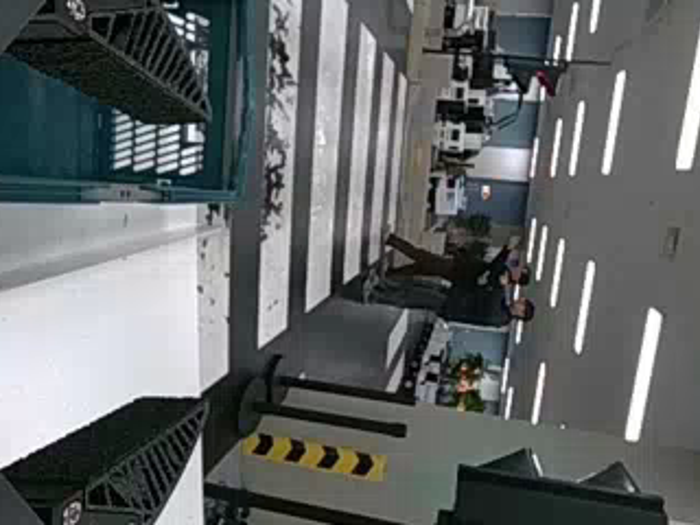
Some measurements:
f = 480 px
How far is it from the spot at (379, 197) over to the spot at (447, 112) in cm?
447 centimeters

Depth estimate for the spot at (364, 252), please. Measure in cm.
501 centimeters

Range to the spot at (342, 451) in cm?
256 centimeters

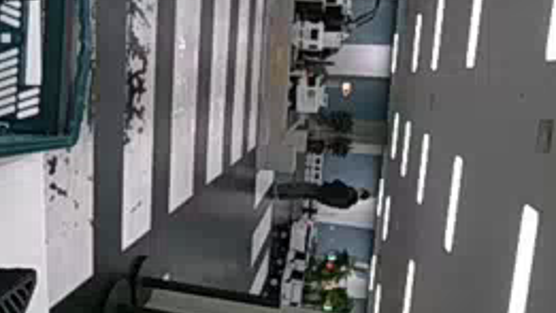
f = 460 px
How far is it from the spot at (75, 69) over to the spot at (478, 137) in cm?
584 centimeters

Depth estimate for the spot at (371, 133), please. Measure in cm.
1509 centimeters

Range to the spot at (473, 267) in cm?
542 centimeters

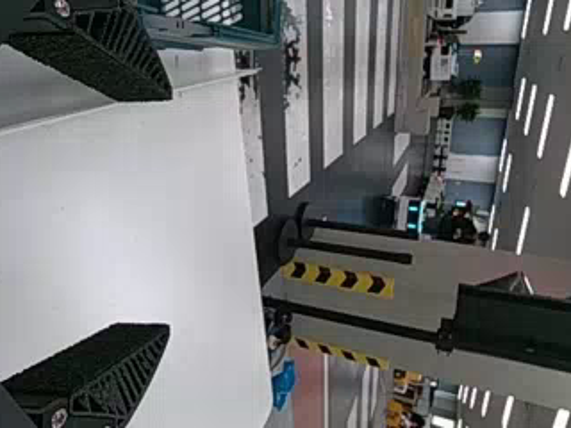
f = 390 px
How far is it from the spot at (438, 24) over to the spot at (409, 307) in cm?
853 centimeters

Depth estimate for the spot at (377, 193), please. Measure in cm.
578 centimeters

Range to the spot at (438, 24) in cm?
877 centimeters

